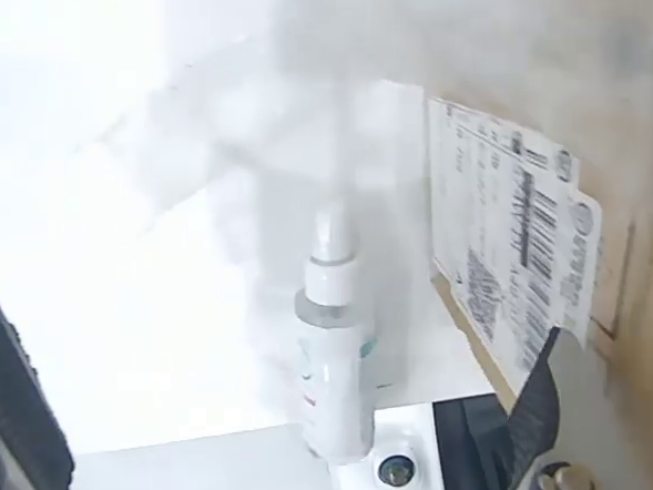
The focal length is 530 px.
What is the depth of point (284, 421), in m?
0.319
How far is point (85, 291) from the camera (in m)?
0.271
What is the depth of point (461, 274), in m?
0.208
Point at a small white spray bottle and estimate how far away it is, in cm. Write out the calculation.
Location: (333, 373)
Edges: (295, 336), (374, 330)
Span in the image = √((374 - 295)² + (336 - 330)²) = 79 px
Physical span ≈ 3.7 cm
Distance = focal length × physical span / span in the image = 530 × 3.7 / 79 = 24.8 cm
